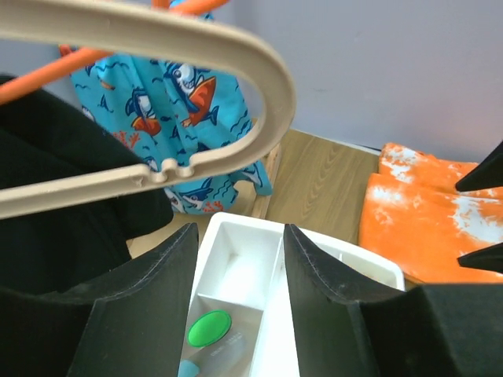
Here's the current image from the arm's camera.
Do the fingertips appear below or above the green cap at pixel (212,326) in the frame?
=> above
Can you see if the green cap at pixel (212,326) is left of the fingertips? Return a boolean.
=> true
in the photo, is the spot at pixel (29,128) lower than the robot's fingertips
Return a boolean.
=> false
